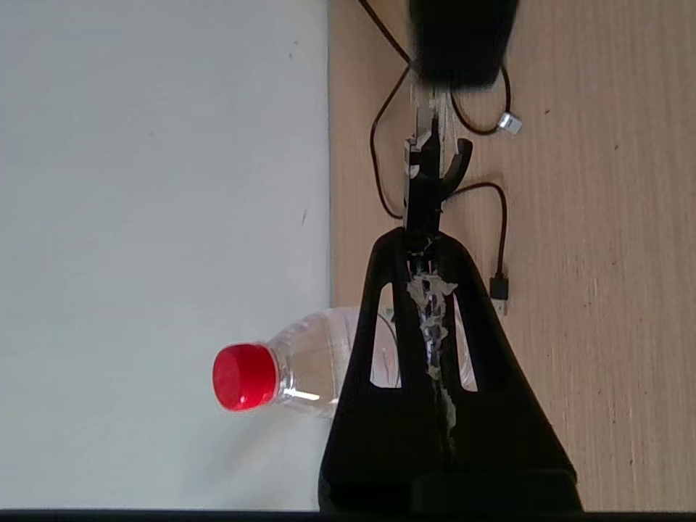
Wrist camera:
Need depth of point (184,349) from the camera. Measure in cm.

About 42.9 cm

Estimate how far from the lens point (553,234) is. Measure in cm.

About 34.8 cm

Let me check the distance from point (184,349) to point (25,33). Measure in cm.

About 28.1 cm

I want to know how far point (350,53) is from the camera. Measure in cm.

About 55.3 cm

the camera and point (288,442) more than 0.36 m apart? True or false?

True

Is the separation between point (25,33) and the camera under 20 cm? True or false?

False

